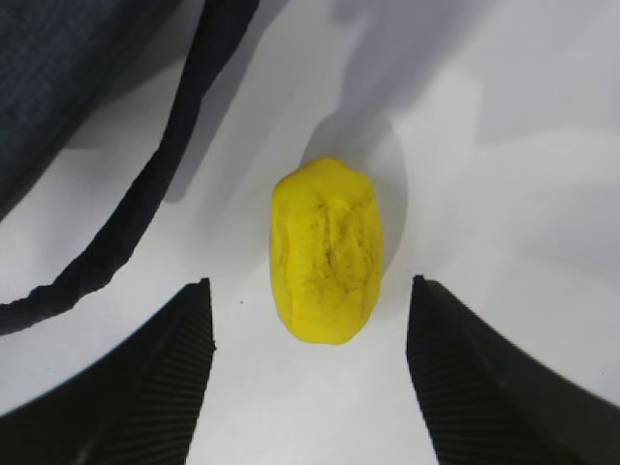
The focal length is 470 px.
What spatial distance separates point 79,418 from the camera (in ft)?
0.216

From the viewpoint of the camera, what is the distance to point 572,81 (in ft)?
0.627

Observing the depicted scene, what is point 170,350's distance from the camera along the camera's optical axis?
0.293ft

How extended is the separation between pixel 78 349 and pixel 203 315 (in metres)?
0.168

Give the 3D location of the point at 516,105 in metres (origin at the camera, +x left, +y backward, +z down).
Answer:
(-0.084, -0.196, -0.045)

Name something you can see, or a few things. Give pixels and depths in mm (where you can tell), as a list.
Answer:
- lemon (326, 252): 171 mm
- dark strap (146, 194)

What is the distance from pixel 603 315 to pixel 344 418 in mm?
117

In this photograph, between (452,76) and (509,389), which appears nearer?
(509,389)

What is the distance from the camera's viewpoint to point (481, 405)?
7.7 centimetres

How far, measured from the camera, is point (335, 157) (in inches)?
8.35

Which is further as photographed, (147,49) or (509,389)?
(147,49)

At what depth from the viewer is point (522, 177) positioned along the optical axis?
0.196m

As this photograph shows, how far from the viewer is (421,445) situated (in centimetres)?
21.1

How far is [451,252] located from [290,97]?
0.099m

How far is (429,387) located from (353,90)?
0.140 meters

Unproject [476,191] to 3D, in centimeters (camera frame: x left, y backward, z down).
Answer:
(-6.9, -20.0, -1.0)

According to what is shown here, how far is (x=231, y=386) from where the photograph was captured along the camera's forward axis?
0.228m
